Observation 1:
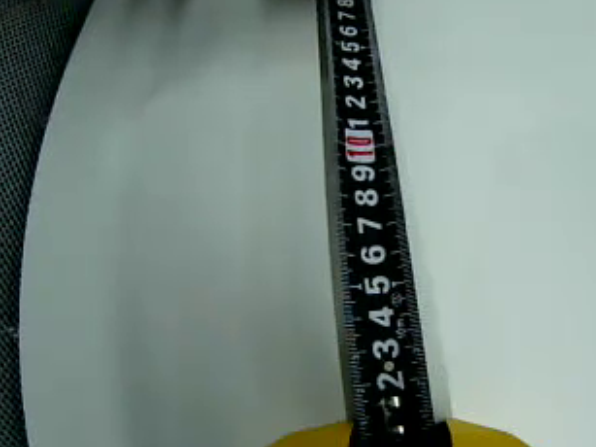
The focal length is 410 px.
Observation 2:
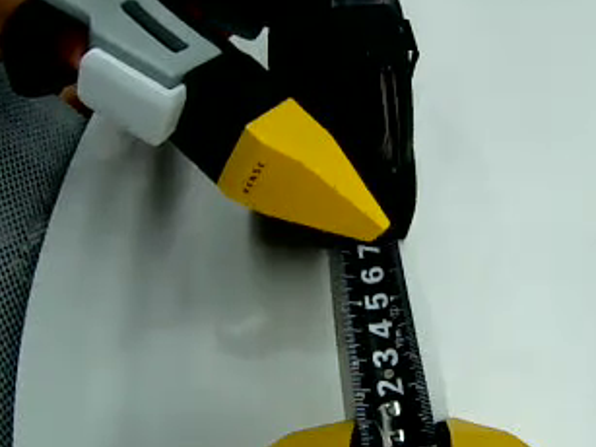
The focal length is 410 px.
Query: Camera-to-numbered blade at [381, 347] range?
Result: Around 11.6 cm
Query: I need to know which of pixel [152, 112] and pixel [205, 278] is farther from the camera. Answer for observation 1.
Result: Pixel [152, 112]
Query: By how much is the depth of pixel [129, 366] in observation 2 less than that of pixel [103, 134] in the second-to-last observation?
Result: 3.2 cm
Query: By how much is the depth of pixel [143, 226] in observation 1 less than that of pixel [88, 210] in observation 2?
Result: 4.7 cm
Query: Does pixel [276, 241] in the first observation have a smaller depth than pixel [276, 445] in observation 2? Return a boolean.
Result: False
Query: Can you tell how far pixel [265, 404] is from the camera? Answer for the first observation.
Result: Around 13.4 cm
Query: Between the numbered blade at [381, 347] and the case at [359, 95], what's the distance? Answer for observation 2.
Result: Around 7.5 cm
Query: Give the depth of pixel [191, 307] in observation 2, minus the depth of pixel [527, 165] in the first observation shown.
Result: 3.1 cm
